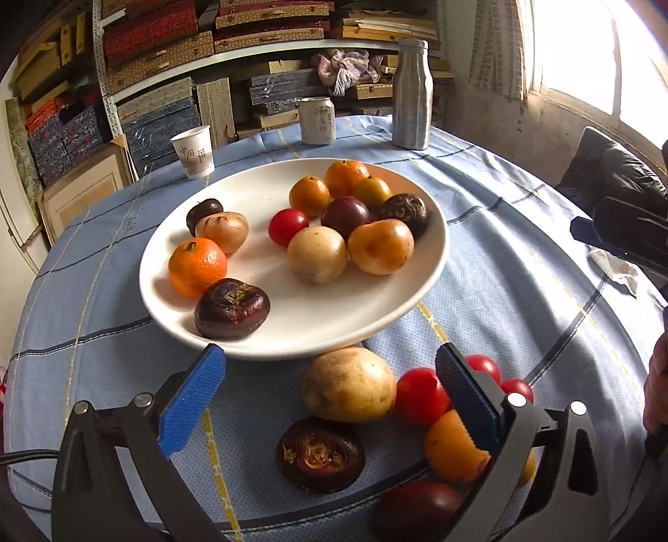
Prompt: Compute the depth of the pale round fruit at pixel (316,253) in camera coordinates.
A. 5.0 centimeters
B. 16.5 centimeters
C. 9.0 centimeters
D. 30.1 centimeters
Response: B

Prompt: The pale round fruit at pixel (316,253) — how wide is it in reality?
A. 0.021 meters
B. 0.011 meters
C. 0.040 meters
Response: C

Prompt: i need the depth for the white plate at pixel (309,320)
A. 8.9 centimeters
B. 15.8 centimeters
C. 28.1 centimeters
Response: B

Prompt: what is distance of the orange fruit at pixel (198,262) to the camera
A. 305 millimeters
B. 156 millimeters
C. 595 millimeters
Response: B

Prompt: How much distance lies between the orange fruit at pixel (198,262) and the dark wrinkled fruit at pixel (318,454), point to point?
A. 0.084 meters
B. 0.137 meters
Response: B

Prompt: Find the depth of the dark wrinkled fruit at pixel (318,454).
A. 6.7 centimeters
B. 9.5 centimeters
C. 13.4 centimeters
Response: B

